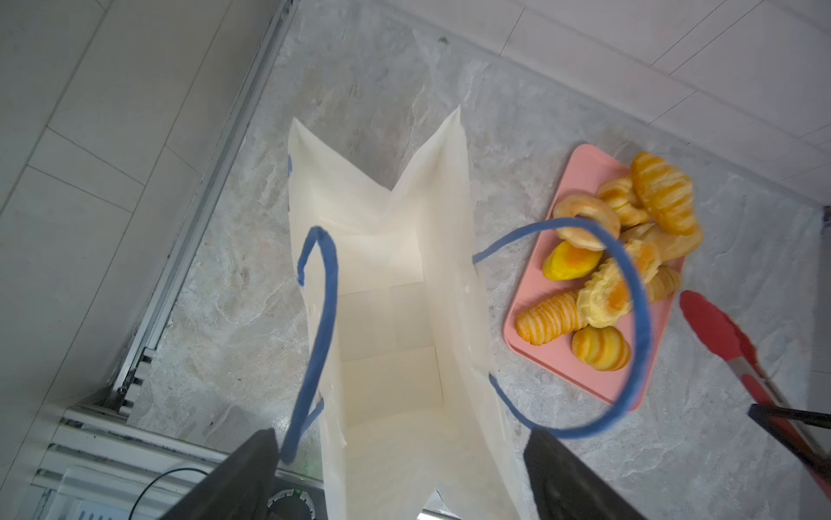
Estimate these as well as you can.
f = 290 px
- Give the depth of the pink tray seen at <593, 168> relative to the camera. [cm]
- 52.6 cm
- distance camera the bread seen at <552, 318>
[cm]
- 45.5 cm
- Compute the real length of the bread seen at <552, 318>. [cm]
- 10.2 cm
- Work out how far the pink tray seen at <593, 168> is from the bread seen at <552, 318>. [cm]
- 27.7 cm
